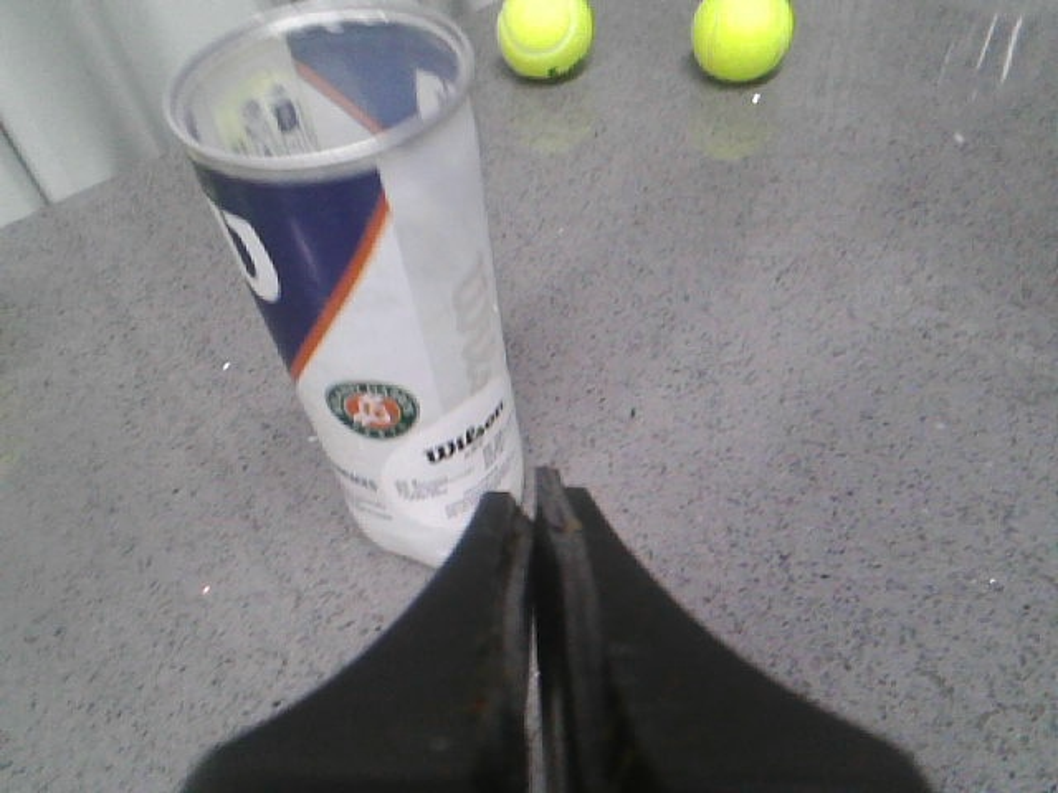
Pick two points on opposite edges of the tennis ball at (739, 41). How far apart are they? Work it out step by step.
Actual size ~ 6.5 cm
Edges: (693, 41), (791, 41)
Size in pixels = 791 - 693 = 98 px
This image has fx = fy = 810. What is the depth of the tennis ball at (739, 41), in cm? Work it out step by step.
Distance from the camera = focal length * actual size / size in pixels = 810 * 6.5 / 98 = 53.7 cm
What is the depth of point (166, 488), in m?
0.39
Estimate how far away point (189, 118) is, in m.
0.20
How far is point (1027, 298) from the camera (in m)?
0.41
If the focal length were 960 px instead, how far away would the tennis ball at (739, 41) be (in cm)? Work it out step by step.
Distance from the camera = focal length * actual size / size in pixels = 960 * 6.5 / 98 = 63.7 cm
